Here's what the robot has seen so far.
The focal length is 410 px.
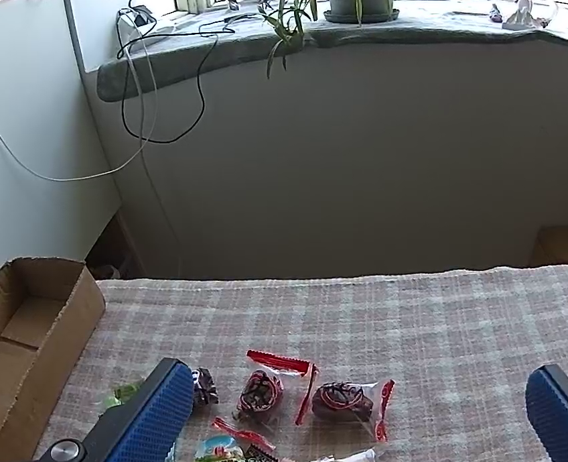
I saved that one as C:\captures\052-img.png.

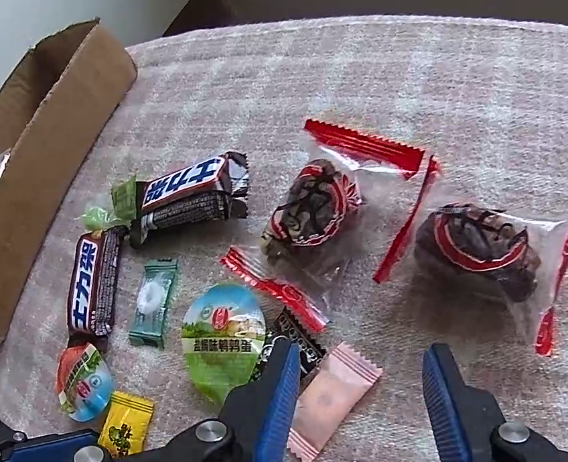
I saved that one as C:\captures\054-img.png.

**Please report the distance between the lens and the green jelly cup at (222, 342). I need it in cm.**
About 16.6 centimetres

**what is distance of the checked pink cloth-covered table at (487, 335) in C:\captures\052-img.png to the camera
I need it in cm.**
About 35.2 centimetres

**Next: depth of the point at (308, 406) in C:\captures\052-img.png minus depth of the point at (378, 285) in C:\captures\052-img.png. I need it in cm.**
About -9.7 centimetres

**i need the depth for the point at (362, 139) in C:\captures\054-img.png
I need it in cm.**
About 17.6 centimetres

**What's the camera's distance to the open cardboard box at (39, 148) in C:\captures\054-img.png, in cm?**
About 26.0 centimetres

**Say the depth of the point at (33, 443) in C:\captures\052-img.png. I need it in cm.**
About 31.2 centimetres

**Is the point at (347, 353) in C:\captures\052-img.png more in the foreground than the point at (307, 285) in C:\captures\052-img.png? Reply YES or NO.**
YES

